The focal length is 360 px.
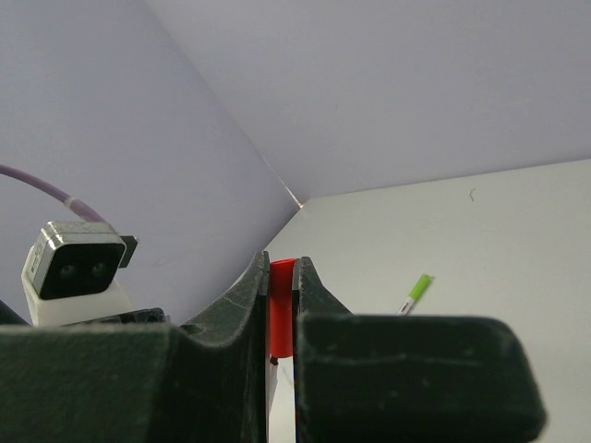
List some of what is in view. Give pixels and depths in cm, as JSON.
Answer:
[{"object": "green-tipped pen", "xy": [416, 291], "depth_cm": 48.5}]

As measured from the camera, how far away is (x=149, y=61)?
2.644 feet

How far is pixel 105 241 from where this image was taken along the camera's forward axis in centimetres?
21.5

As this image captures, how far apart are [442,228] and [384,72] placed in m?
0.274

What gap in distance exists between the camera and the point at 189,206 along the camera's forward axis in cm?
84.9

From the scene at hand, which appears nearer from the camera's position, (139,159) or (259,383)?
(259,383)

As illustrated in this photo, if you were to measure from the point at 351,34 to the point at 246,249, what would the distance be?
0.559 metres

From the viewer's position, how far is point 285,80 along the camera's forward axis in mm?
742

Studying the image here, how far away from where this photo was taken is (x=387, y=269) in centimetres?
56.9

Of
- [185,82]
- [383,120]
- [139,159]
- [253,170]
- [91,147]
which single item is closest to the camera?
[383,120]

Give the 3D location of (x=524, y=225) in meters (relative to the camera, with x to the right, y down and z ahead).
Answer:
(0.292, 0.009, 0.473)

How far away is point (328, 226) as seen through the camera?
80.2cm

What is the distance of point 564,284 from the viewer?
1.242 ft

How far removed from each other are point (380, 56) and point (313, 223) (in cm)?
39.8

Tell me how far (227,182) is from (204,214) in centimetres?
10.3

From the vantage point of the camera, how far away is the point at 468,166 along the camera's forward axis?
0.635 meters

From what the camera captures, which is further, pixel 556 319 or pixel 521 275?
pixel 521 275

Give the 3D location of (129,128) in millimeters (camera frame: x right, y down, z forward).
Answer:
(-371, -194, 775)
